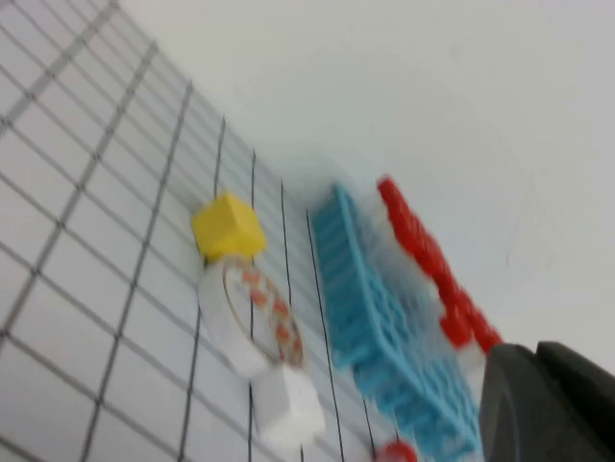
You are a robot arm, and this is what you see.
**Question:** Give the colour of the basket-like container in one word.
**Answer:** Blue

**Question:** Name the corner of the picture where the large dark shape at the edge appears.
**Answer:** Bottom right

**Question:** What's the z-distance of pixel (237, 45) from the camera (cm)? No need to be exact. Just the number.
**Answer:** 59

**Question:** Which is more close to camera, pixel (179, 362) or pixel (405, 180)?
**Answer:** pixel (179, 362)

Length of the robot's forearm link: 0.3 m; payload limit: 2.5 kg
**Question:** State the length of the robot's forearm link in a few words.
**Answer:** 0.3 m

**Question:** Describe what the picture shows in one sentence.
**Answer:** A tilted, blurry view of a pale surface with dark grid lines, holding a yellow cube, a white ring-like object with a brown and white pattern, a white block, a blue basket-like container and some red objects.

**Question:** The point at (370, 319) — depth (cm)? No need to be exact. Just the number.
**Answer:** 49

